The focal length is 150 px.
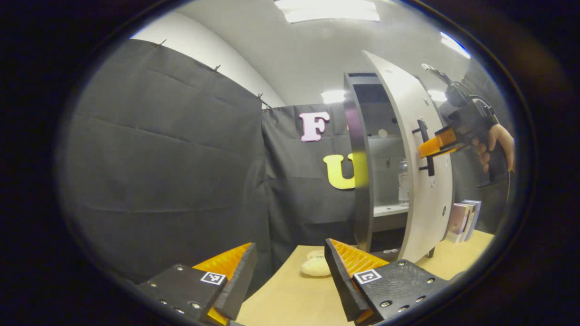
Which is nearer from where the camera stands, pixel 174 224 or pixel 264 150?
pixel 174 224

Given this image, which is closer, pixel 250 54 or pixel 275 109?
pixel 275 109

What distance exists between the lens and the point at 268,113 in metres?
1.45

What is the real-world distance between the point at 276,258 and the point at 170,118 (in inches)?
51.83

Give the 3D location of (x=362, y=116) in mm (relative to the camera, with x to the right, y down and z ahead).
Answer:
(264, -190, 484)

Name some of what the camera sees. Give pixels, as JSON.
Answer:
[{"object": "table", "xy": [295, 299]}]

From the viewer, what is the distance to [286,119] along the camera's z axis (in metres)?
1.42

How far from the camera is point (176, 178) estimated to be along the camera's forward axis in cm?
56.1

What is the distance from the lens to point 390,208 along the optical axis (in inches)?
18.63

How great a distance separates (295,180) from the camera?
1147 mm

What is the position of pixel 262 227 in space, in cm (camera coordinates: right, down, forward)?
(-19.9, 55.2, 102.9)

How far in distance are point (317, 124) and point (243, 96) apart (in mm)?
739

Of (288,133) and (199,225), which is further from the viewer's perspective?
(288,133)

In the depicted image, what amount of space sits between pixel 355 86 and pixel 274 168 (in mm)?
909

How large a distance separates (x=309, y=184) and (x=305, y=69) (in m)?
2.36

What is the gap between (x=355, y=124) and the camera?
567 millimetres

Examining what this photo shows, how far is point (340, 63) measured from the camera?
6.563ft

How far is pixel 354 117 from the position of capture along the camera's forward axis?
1.850 feet
